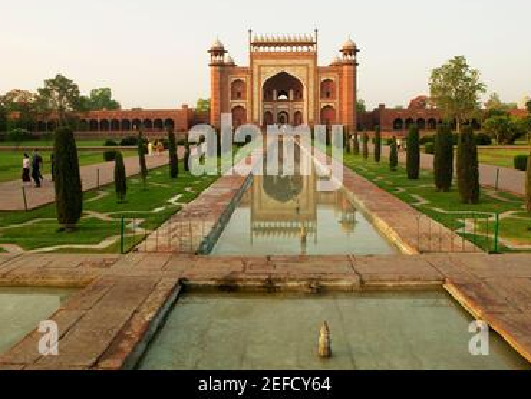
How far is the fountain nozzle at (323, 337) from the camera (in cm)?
380.1
